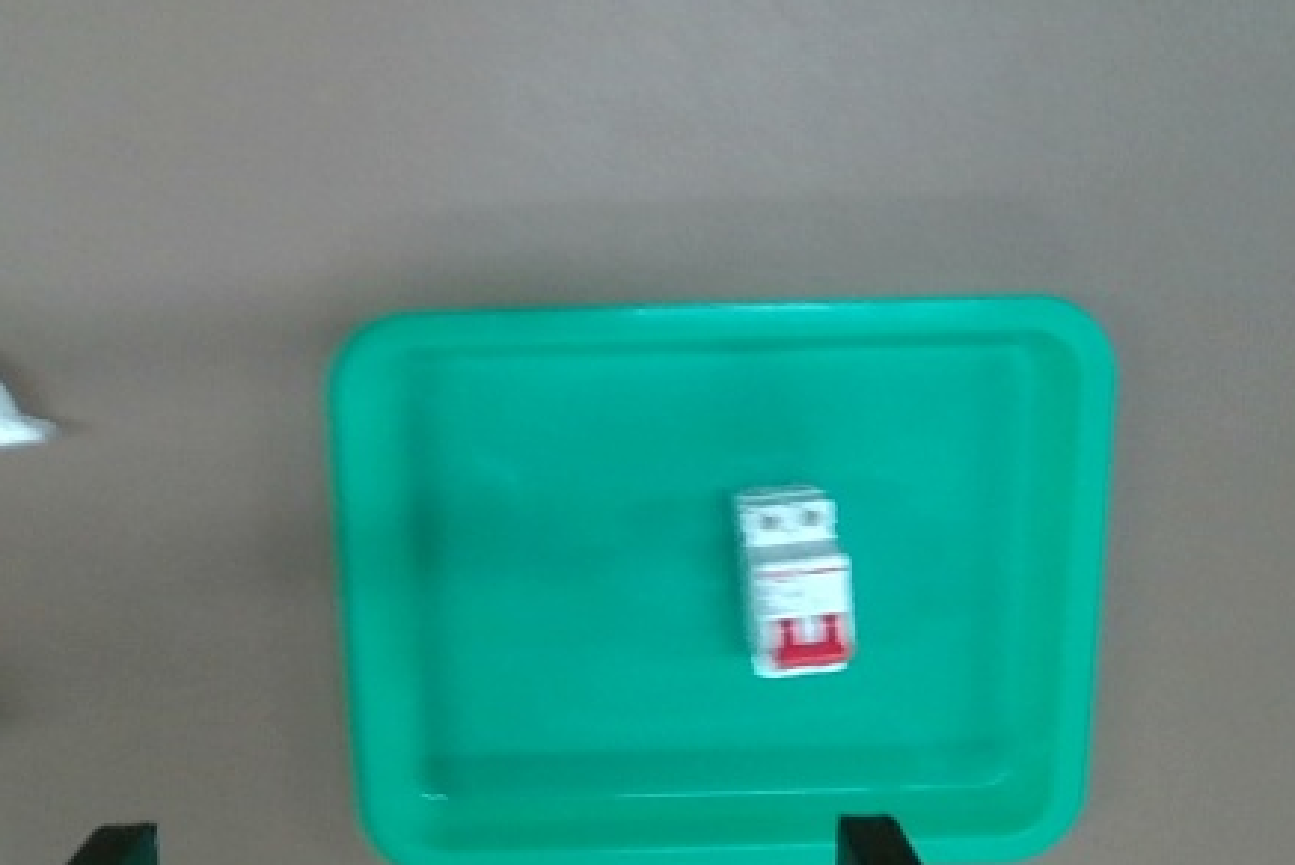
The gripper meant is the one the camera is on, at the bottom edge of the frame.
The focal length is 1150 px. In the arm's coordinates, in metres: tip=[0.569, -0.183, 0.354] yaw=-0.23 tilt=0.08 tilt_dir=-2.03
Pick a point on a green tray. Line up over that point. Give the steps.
Green tray: at (512, 804)
Going straight down, the gripper lands at: (556, 403)
Error right in the image ≈ -0.023 m
Error up in the image ≈ -0.194 m
Image right, in the arm's axes = (cos(yaw), sin(yaw)) = (cos(-0.23), sin(-0.23)) = (0.974, -0.228)
Image up, in the arm's axes = (-sin(yaw), cos(yaw)) = (0.228, 0.974)
Move = error right × image right + error up × image up = -0.023 × (0.974, -0.228) + (-0.194) × (0.228, 0.974) = (-0.067, -0.184) m
New position = tip + move = (0.569, -0.183) + (-0.067, -0.184) = (0.502, -0.367) m
Distance to move = √((-0.067)² + (-0.184)²) = 0.196 m
Lined up before moving (within 0.02 m)? 0.196 ≥ 0.02, so no
